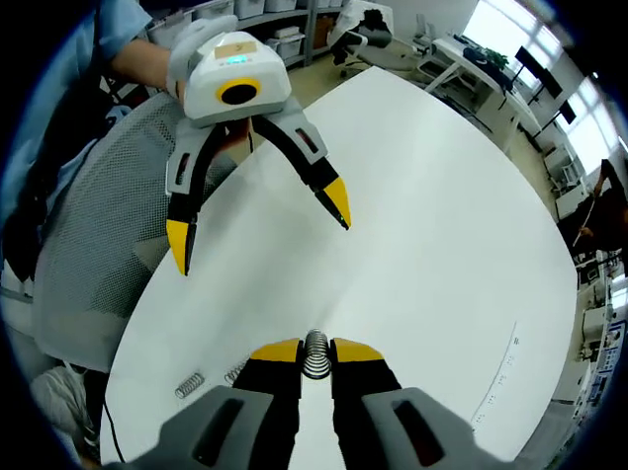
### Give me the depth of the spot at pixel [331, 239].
About 0.258 m

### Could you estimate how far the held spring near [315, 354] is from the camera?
About 0.095 m

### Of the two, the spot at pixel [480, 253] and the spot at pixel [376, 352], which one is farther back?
The spot at pixel [480, 253]

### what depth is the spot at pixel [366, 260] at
About 0.253 m

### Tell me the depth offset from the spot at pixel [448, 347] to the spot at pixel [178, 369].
About -0.035 m

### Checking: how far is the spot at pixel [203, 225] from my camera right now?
About 0.250 m

